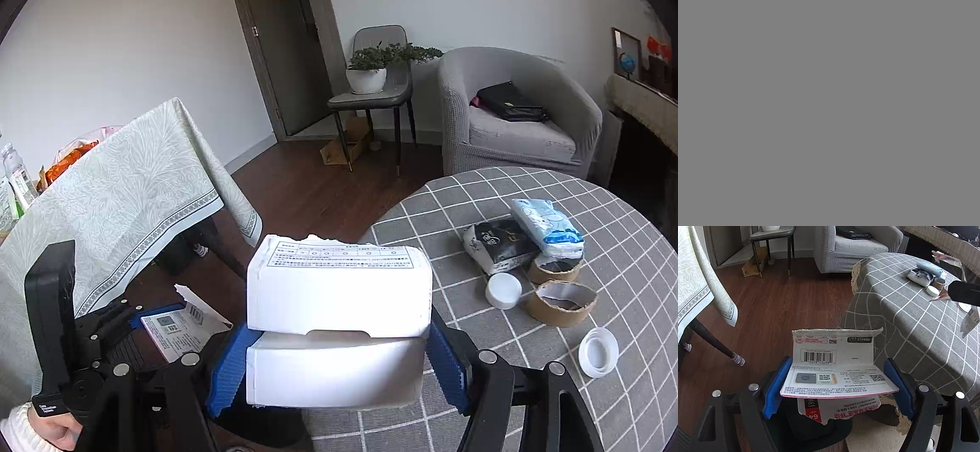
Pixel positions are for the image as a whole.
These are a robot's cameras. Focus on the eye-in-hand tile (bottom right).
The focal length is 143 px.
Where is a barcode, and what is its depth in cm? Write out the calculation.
Pixel: (818, 356)
Endpoints: (803, 356), (832, 358)
Apparent size = √((832 - 803)² + (358 - 356)²) = 29 px
Actual size ≈ 2.4 cm
Depth = focal length · actual size / apparent size = 143 · 2.4 / 29 = 11.8 cm
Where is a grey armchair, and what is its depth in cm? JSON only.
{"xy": [853, 240], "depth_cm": 105.9}
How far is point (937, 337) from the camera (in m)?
0.17
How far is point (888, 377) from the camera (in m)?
0.10
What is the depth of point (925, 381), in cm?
16.4
